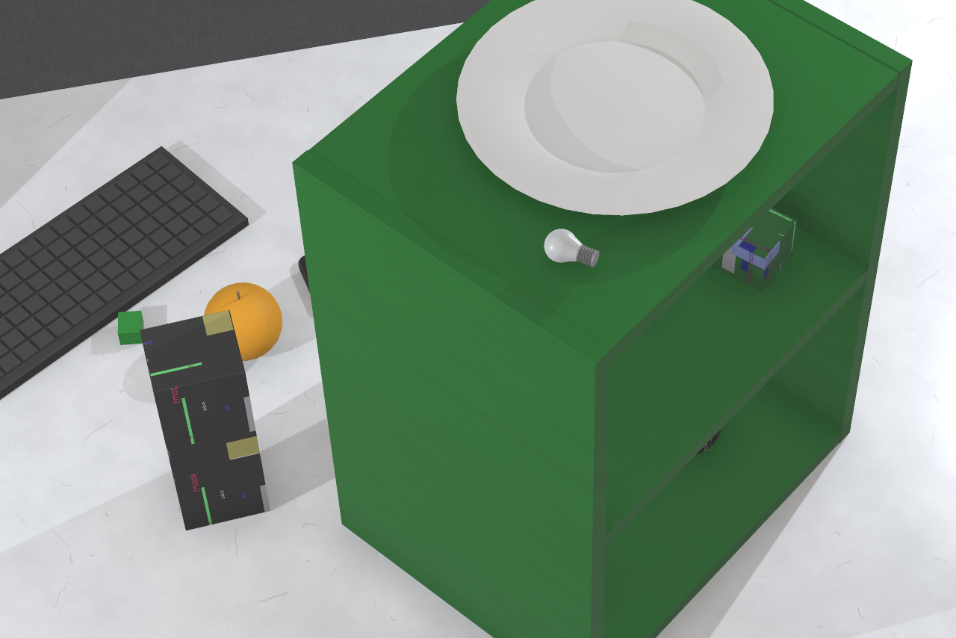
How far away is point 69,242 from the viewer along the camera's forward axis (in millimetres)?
2152

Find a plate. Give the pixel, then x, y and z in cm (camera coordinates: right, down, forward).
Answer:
(615, 103), at (9.7, -15.2, 162.8)

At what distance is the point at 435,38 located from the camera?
232.6 centimetres

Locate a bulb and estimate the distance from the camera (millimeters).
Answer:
(568, 248), 1529 millimeters

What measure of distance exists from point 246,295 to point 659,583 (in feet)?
1.48

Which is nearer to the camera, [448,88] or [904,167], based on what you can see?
[448,88]

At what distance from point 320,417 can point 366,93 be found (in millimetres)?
395

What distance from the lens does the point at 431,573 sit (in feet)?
6.23

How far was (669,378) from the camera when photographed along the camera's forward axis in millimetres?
1759

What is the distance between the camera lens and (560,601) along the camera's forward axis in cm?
175.9

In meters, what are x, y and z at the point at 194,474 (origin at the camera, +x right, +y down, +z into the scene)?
(-0.235, 0.128, 1.908)

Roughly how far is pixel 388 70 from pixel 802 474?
2.047ft

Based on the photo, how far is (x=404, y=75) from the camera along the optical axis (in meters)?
1.66

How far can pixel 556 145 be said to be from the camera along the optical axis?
160.5 centimetres

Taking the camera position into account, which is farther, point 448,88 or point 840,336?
point 840,336

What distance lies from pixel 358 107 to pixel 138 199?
242mm

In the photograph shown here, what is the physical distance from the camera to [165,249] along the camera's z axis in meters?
2.14

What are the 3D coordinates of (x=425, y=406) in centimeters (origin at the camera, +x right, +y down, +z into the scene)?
(-3.9, 6.5, 170.7)

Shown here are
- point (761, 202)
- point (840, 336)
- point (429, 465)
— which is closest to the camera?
point (761, 202)
